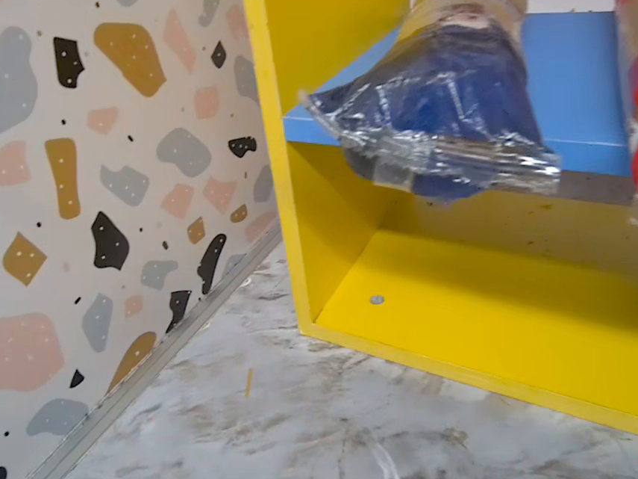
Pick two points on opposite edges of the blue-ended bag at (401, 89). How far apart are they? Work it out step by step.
Real size ≈ 7.6 cm
Edge pixels: (306, 107), (526, 66)
Size in the image = sqrt((526 - 306)^2 + (107 - 66)^2) = 224 px
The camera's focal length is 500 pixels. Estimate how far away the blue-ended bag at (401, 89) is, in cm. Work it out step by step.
Distance from the camera = focal length * real size / size in the image = 500 * 7.6 / 224 = 17.0 cm
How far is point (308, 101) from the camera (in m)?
0.173
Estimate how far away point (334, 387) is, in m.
0.303
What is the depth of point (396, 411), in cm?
28.4
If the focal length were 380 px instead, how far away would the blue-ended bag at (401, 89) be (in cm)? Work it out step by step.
Distance from the camera = focal length * real size / size in the image = 380 * 7.6 / 224 = 12.9 cm
